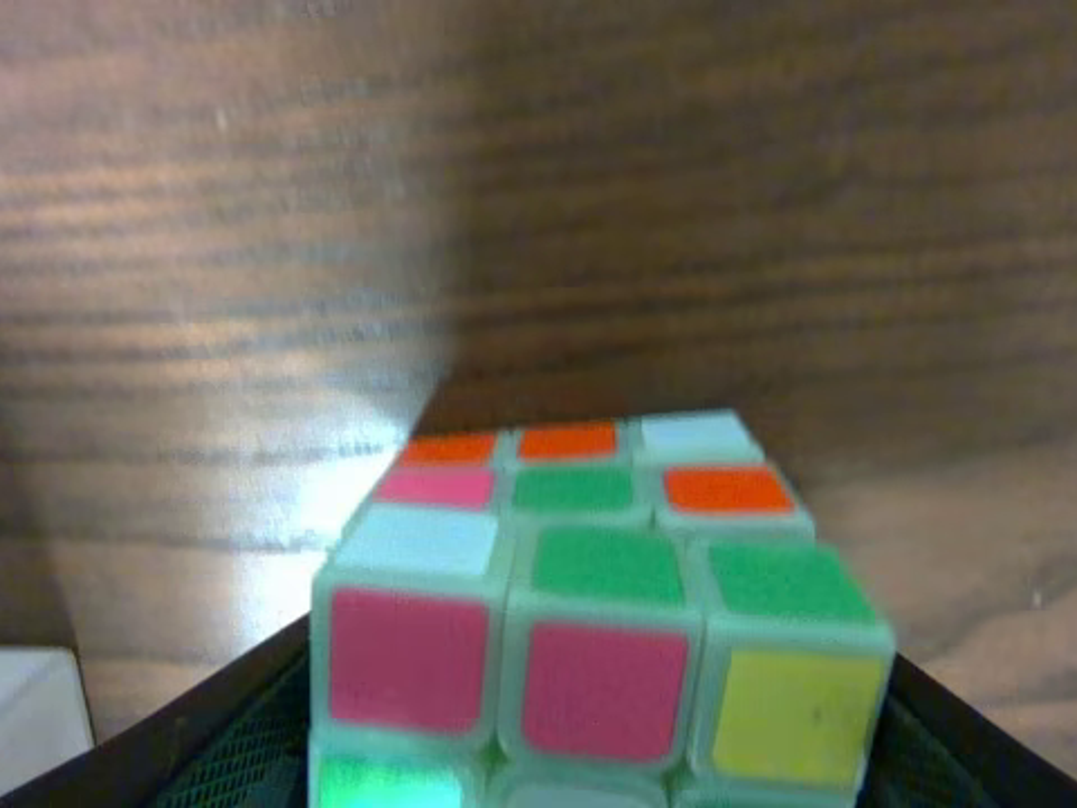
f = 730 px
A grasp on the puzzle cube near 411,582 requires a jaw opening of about 0.020 metres.
